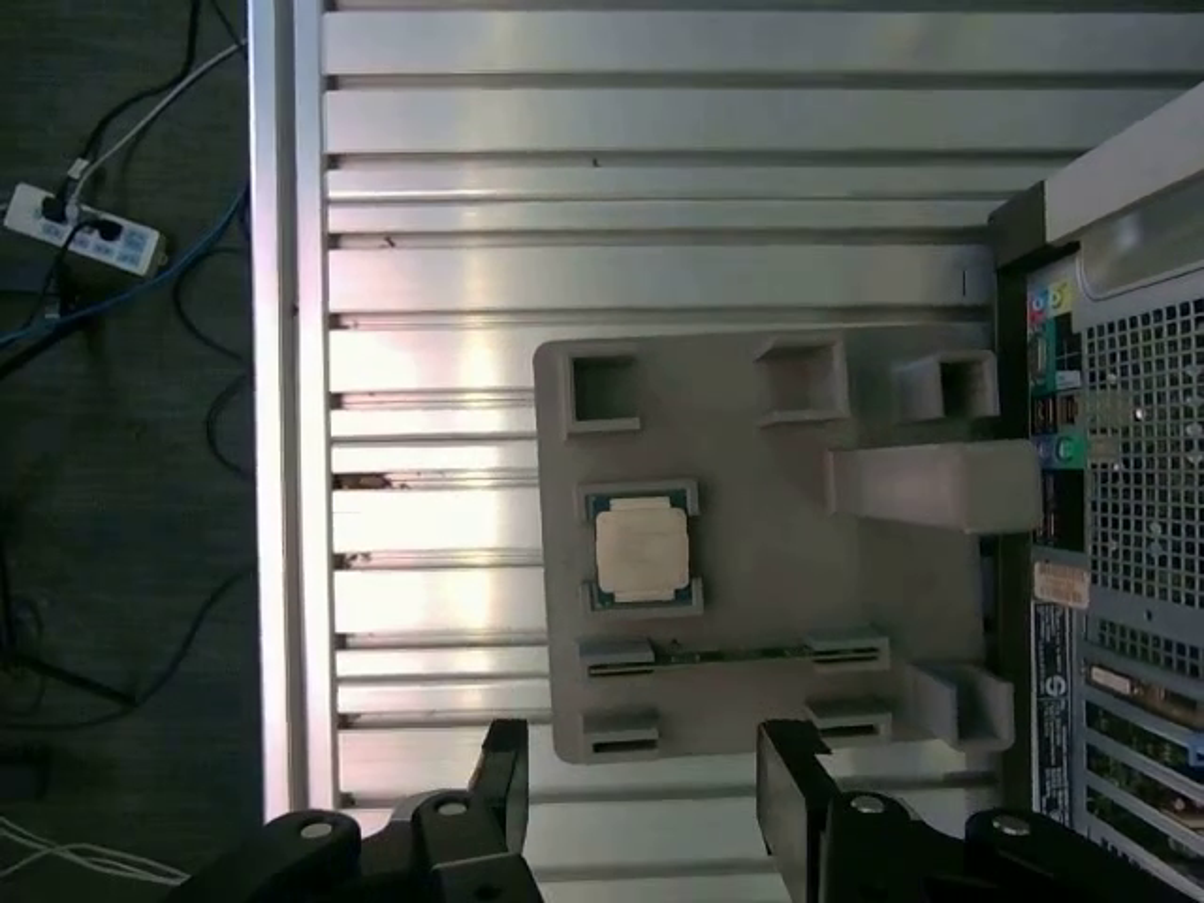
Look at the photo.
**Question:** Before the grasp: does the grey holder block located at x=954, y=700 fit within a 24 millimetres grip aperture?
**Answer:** No

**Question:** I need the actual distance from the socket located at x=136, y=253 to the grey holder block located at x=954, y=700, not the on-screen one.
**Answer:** 1264 millimetres

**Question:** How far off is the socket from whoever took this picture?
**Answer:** 1138 millimetres

